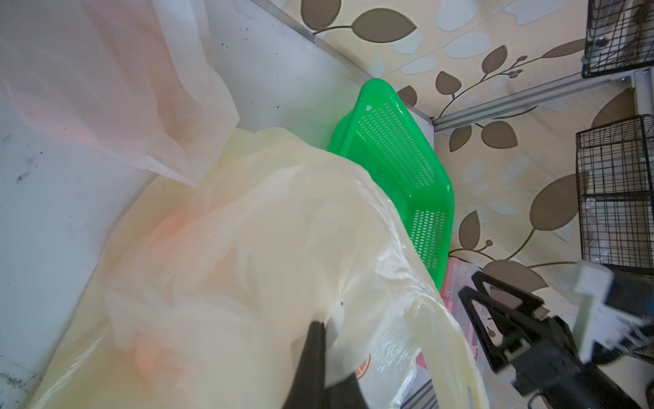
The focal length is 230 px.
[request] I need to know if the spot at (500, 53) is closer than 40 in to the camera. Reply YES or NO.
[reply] YES
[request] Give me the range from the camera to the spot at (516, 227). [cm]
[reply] 60.8 cm from the camera.
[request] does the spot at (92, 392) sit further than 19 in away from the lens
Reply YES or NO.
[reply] NO
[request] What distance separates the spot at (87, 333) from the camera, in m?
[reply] About 0.210 m from the camera.
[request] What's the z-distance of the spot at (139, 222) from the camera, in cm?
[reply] It's roughly 23.5 cm from the lens.
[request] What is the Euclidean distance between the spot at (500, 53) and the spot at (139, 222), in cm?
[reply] Straight line: 67.8 cm.
